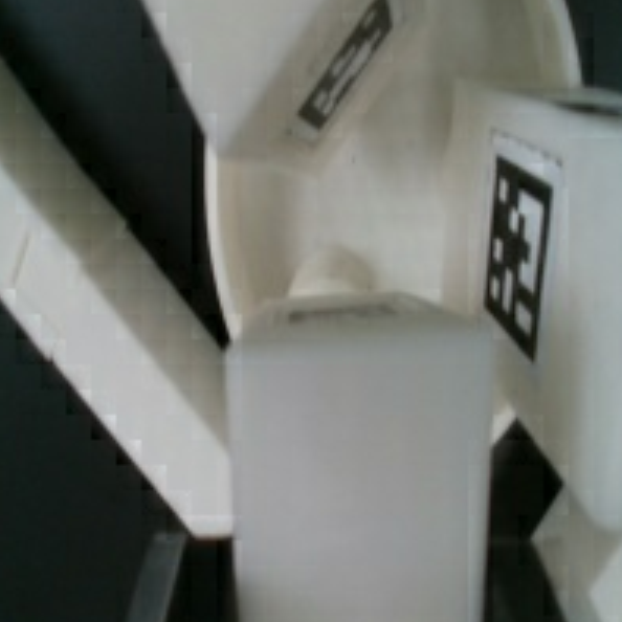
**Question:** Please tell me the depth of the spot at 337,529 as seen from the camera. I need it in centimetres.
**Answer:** 7.1 centimetres

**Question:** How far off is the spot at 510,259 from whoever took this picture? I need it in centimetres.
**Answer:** 9.9 centimetres

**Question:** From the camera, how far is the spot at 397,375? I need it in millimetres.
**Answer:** 68 millimetres

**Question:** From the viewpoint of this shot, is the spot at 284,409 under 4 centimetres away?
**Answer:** no

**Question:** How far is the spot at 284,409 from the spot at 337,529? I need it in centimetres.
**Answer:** 1.3 centimetres

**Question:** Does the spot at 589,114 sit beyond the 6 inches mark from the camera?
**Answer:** no

